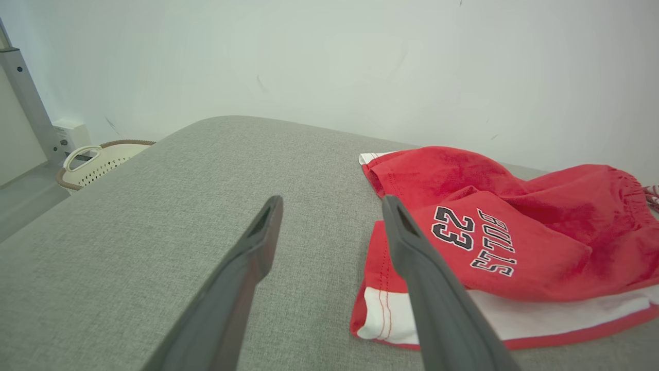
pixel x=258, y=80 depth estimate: 56 cm
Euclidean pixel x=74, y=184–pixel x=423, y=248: 74 cm
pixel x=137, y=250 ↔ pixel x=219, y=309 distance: 17 cm
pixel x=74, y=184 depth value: 52 cm
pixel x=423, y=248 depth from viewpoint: 7 cm
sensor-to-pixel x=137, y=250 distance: 19 cm
